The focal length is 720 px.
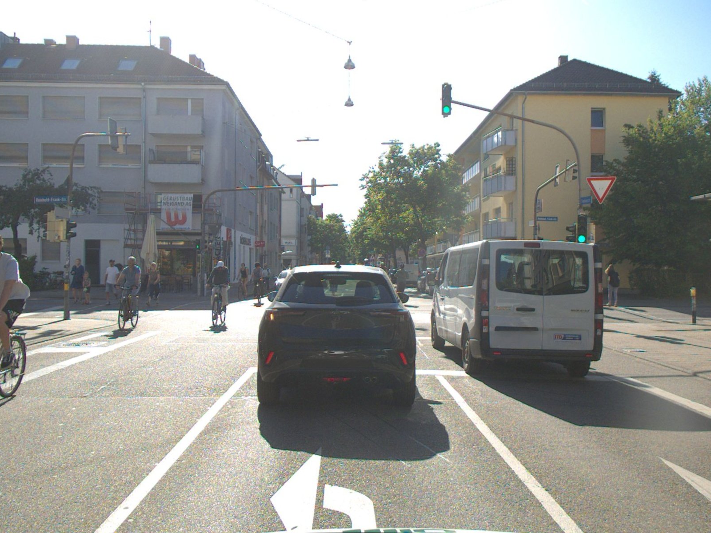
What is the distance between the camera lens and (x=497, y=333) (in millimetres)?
9985

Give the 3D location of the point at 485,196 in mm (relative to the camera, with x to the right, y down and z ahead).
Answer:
(10009, -5139, 55151)

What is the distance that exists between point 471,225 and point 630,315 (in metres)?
41.7

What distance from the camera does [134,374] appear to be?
406 inches

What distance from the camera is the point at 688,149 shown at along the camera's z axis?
36.6 meters

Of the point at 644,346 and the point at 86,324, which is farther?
the point at 86,324

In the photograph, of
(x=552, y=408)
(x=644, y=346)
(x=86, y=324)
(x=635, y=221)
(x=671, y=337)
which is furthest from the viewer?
(x=635, y=221)

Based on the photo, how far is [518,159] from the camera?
4499 centimetres

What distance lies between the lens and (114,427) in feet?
22.8

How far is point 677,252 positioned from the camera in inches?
1492

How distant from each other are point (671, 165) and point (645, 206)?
2.89 metres

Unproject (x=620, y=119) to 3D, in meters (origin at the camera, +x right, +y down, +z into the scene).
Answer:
(16.69, -8.85, 44.99)

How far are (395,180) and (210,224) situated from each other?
20856 millimetres

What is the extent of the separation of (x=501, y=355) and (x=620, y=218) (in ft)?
126

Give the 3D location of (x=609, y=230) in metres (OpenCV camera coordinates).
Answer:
(14.42, -1.97, 40.62)

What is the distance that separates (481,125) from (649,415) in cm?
4917

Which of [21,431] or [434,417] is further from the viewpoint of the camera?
[434,417]

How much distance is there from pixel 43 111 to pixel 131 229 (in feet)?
29.3

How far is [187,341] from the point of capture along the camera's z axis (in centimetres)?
1502

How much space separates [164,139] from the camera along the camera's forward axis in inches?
1758

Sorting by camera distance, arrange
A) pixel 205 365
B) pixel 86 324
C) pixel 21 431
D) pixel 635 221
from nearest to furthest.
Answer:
1. pixel 21 431
2. pixel 205 365
3. pixel 86 324
4. pixel 635 221

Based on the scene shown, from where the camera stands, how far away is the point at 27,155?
147ft

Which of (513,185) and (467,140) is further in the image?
(467,140)
